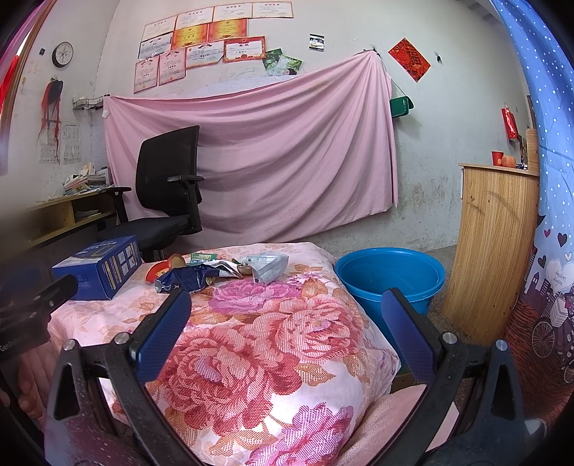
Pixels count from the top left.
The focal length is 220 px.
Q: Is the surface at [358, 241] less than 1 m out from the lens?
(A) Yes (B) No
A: B
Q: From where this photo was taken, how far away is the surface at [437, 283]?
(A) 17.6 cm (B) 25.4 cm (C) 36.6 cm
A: C
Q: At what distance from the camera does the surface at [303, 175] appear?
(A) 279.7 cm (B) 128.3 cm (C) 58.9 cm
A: B
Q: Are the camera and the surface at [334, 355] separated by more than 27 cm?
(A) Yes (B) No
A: B
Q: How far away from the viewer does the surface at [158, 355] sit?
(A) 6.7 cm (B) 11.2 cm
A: A
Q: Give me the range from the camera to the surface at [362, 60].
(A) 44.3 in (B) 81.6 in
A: A
